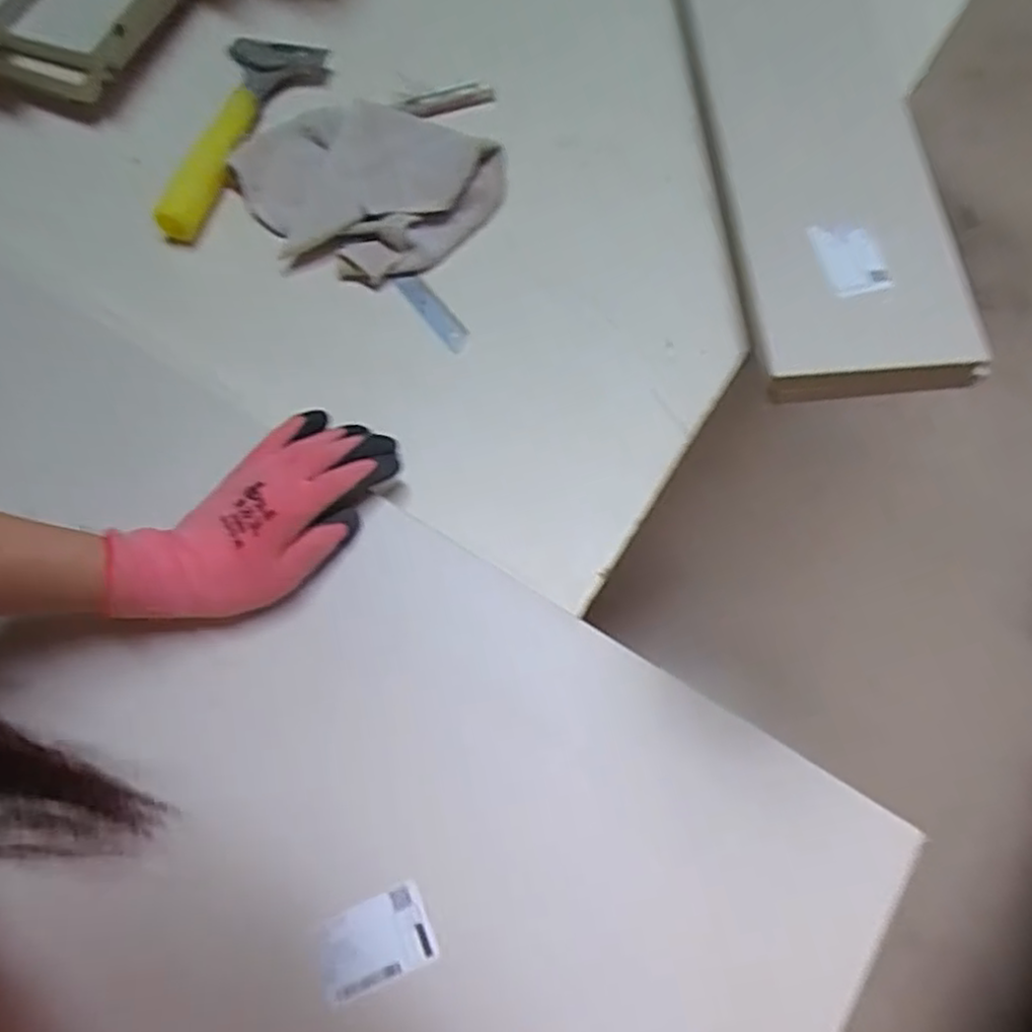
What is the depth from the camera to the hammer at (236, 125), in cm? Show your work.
Opposite edges: (318, 47), (164, 238)
Actual size parallel to the image plane ~ 19.4 cm
Apparent size = sqrt((318 - 164)**2 + (238 - 47)**2) = 245 px
Focal length ~ 750 px
Depth = focal length * actual size / apparent size = 750 * 19.4 / 245 = 59.4 cm
